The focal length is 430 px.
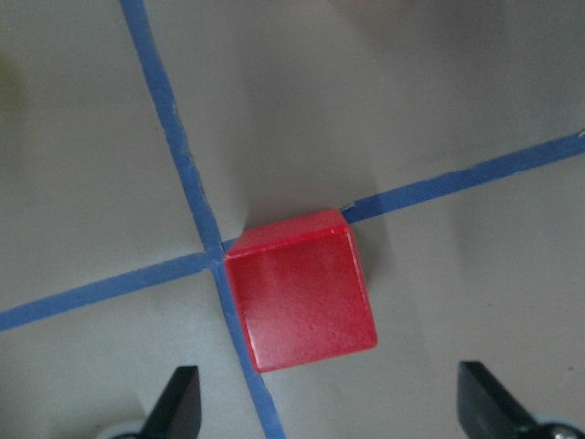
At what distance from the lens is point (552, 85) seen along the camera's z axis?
0.19 metres

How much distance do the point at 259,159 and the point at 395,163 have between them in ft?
0.21

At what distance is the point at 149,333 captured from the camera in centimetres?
21.3

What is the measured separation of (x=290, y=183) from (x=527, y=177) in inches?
4.36

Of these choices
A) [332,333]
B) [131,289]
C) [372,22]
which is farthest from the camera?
[131,289]

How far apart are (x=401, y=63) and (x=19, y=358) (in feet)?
0.78

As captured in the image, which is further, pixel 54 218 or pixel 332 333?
pixel 54 218

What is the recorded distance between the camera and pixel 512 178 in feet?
0.65

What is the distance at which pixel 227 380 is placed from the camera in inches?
8.51

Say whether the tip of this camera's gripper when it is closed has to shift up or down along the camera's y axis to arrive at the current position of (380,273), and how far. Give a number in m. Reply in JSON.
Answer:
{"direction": "up", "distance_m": 0.031}

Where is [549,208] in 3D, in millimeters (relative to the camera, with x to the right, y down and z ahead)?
(120, -5, 200)

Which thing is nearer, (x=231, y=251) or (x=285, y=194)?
(x=231, y=251)

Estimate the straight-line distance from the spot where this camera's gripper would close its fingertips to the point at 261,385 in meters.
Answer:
0.07

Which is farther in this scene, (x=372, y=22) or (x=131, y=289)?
(x=131, y=289)

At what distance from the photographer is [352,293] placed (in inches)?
6.19

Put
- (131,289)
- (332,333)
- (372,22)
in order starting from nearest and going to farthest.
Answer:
(332,333) < (372,22) < (131,289)

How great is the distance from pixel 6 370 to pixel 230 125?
171 mm

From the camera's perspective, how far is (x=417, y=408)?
21.6 cm

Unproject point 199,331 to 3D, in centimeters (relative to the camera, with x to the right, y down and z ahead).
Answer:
(-4.7, 5.6, 21.3)

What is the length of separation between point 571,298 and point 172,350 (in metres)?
0.20

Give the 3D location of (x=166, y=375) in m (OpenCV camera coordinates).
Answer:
(-0.065, 0.079, 0.216)

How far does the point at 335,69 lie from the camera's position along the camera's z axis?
192mm

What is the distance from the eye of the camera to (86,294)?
0.21 m

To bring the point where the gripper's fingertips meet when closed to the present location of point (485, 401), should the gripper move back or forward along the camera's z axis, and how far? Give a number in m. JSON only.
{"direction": "back", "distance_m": 0.037}

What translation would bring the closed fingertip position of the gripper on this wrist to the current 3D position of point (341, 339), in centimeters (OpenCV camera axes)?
(0.6, -1.2, 0.0)

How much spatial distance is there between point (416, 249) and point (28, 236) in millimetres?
188

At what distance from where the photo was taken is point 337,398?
0.22 meters
